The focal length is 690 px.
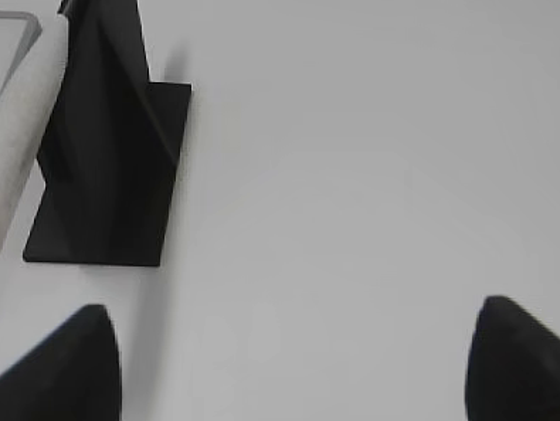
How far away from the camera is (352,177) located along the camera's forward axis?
45.0cm

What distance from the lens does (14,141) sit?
0.888 feet

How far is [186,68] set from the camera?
1.675 feet

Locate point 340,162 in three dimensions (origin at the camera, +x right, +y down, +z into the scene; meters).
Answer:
(0.040, -0.032, 0.457)

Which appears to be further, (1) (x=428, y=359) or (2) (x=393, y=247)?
(2) (x=393, y=247)

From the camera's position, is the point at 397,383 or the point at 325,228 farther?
the point at 325,228

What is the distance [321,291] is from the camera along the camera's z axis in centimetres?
39.6

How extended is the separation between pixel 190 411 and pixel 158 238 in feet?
0.356

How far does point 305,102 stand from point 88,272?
0.627ft

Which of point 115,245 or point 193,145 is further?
point 193,145

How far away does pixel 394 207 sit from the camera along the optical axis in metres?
0.435

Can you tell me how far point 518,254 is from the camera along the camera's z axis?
0.415 metres

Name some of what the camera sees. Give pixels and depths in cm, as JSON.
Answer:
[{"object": "handle", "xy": [9, 145], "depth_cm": 26.7}]

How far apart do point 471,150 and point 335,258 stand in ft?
0.430

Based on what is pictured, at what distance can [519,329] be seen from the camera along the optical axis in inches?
4.03

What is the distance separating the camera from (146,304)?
39.0 centimetres

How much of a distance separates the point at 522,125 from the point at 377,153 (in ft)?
0.355

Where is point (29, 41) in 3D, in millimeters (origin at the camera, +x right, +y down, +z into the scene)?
(-182, -123, 516)
